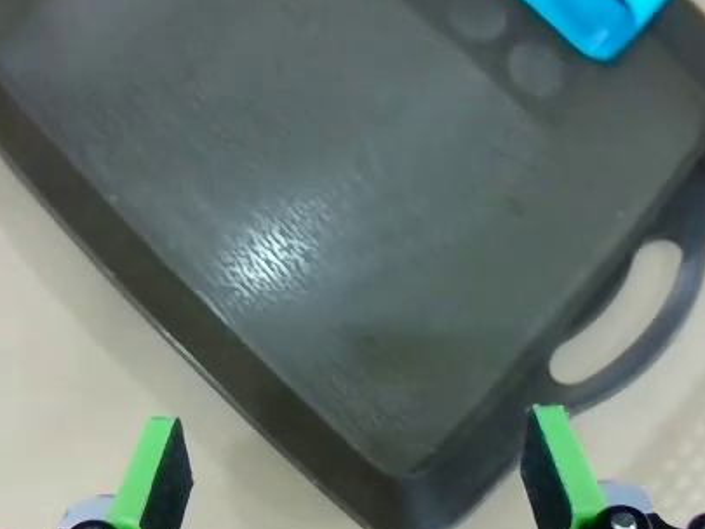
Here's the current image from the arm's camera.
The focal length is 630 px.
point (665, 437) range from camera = 279 mm
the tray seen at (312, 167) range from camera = 280 mm
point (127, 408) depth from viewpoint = 275 mm
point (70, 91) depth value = 281 mm
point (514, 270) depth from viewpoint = 280 mm
